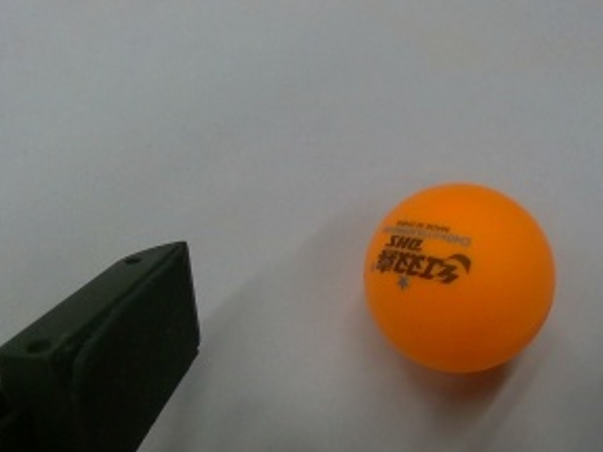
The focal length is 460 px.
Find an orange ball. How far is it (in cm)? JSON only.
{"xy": [461, 278], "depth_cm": 8.1}
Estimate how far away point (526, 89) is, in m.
0.157
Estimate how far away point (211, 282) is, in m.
0.113
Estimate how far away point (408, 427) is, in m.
0.103
